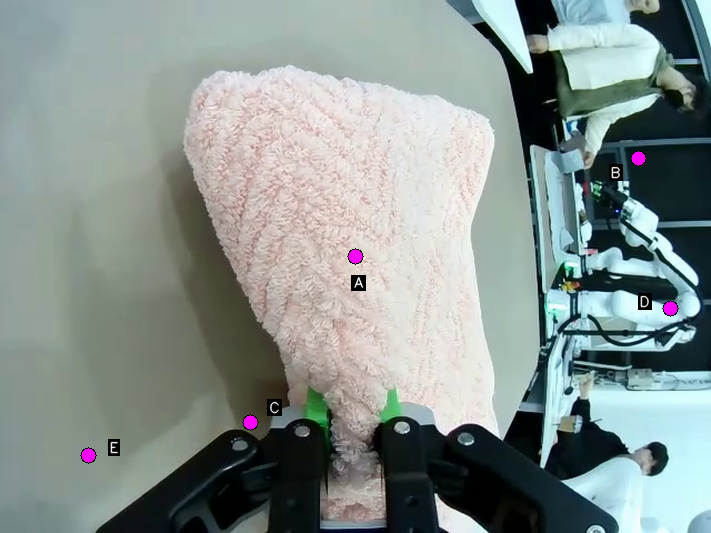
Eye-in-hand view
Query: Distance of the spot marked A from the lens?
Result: approx. 12.6 cm
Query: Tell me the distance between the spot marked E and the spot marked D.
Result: approx. 198.1 cm
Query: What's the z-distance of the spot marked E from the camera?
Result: approx. 10.4 cm
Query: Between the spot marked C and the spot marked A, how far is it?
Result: approx. 9.3 cm
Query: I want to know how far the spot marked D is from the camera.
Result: approx. 140.1 cm
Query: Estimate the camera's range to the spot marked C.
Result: approx. 16.4 cm
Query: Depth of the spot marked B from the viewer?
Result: approx. 326.7 cm
